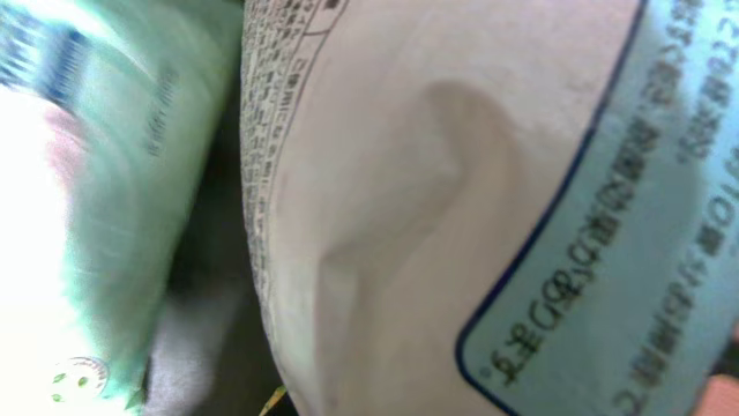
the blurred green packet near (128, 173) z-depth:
10.1 centimeters
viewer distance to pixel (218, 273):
11.5 centimeters
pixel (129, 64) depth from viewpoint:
9.7 centimeters
